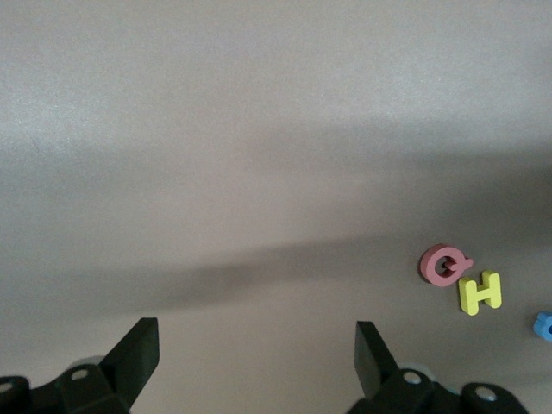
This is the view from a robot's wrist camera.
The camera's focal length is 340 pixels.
Needed: the hand-frame displacement taking the fingertips to the pink q-like letter located at (457,263). Answer in cm. Reply in plain English.
Looks like 14.8 cm to the right, 1.3 cm up and 9.4 cm forward.
Am I, at my fingertips, closer than 10 cm to the yellow h-like letter located at (487,292)? Answer yes or no.
no
